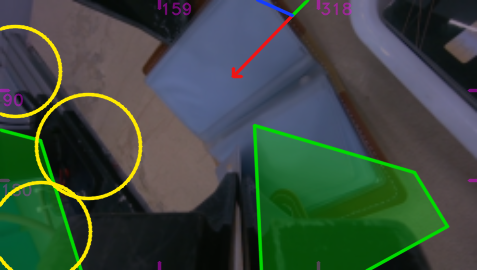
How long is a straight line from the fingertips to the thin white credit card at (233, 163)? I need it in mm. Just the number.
12
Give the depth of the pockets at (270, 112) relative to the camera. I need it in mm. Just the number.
142
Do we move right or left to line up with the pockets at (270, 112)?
right
